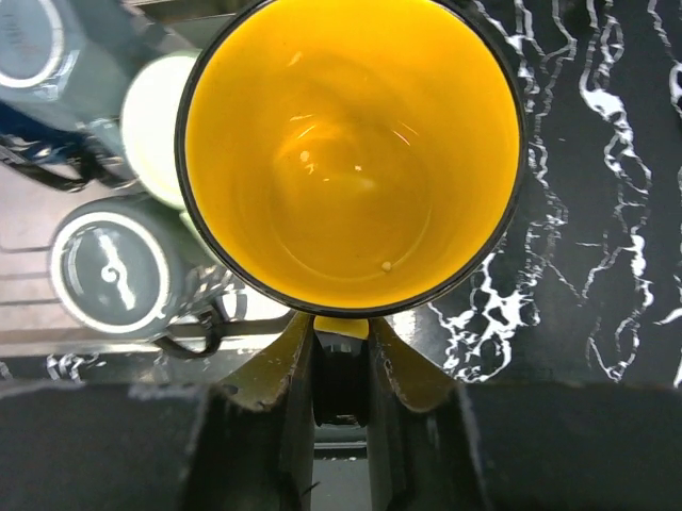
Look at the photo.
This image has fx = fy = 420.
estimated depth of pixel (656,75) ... 266 mm
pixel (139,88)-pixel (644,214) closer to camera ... Pixel (139,88)
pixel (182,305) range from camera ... 248 mm
